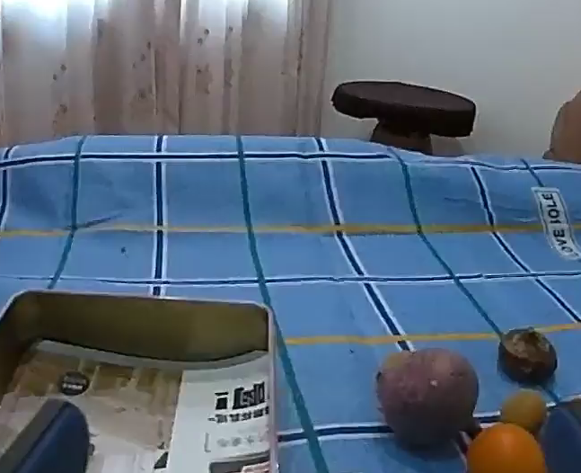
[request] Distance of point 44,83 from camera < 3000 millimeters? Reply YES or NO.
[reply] YES
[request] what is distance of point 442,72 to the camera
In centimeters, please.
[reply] 253.1
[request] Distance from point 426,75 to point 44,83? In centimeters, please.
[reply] 190.6
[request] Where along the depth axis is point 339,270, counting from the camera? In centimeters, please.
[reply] 43.2
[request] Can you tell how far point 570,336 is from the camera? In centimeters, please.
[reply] 35.8
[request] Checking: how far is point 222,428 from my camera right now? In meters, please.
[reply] 0.266
